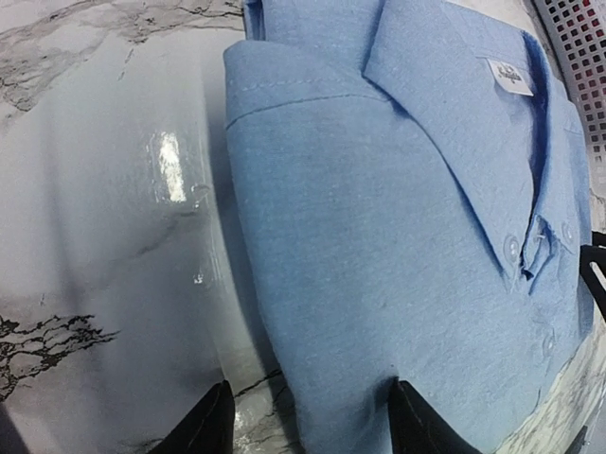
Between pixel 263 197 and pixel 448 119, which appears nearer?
pixel 263 197

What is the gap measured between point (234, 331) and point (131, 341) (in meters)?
0.036

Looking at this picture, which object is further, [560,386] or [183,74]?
[560,386]

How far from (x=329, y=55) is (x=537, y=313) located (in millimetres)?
146

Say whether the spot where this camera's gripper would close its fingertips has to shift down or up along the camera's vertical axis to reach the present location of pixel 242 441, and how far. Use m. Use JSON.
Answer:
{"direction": "down", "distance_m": 0.027}

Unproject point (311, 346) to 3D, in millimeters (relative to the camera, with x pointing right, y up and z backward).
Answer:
(0, -28, -76)

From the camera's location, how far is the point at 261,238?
7.1cm

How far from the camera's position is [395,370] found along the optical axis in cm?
8.5

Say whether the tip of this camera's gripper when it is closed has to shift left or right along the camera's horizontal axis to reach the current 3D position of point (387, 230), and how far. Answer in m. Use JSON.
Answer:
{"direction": "right", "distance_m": 0.020}

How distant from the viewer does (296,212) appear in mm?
72

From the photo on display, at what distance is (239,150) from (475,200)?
7.9 centimetres

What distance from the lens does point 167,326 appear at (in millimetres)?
94

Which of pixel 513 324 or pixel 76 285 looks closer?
pixel 76 285

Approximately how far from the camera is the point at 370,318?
0.081 metres

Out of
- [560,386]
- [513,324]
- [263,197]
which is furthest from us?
[560,386]

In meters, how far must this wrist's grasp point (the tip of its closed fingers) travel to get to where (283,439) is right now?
0.036

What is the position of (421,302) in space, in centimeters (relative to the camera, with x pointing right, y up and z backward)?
(3.3, -2.0, -8.9)

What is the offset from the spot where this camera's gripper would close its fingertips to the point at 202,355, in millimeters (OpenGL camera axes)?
(-37, 12, -5)

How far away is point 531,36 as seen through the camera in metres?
0.137

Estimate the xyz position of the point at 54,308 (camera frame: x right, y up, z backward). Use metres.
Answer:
(-0.082, -0.024, -0.078)

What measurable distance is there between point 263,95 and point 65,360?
0.335 feet

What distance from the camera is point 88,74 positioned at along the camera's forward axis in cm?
8.1

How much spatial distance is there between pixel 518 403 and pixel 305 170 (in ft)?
0.485

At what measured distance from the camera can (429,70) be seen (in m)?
0.091

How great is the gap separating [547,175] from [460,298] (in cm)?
8.4

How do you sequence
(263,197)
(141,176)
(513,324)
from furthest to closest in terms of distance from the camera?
(513,324)
(141,176)
(263,197)

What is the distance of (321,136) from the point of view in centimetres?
7.4
